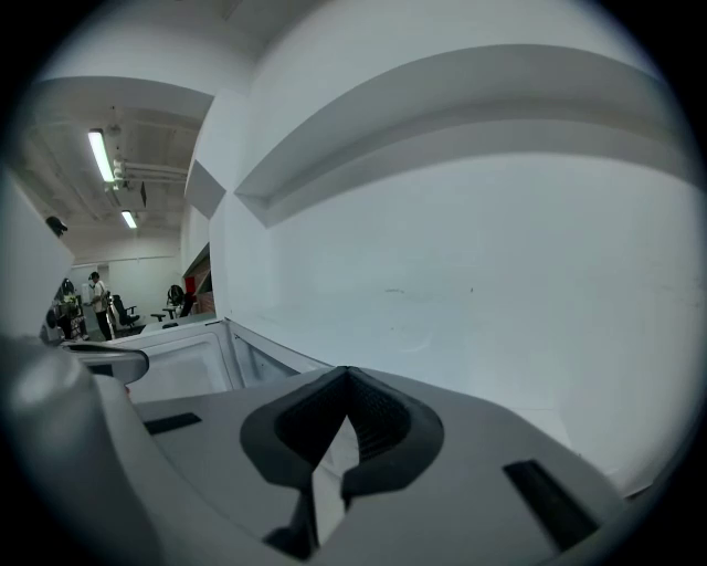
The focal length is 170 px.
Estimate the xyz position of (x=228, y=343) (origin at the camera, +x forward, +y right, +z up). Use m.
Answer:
(0.317, -0.284, -0.136)

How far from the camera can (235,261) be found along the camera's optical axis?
61.3 cm

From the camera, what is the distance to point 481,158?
25.5cm

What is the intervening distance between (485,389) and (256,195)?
1059mm

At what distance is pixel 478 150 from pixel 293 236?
62.5 cm

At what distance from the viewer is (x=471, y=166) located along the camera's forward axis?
0.271m

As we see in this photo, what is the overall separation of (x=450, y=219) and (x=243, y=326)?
1.534 feet

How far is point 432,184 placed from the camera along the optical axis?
0.325 m

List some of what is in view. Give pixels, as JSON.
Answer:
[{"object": "door", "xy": [177, 360]}]

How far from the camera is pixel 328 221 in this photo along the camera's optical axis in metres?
0.502

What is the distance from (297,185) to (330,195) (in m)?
0.192

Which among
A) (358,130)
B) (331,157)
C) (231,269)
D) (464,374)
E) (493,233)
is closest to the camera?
(493,233)

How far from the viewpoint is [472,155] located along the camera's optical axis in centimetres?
26.4

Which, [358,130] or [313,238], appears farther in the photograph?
[313,238]

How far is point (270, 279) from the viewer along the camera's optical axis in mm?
732

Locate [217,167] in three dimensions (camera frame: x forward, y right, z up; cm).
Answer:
(50.8, -57.9, 49.7)

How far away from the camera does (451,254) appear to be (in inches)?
12.79

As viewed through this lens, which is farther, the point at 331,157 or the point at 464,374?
the point at 331,157
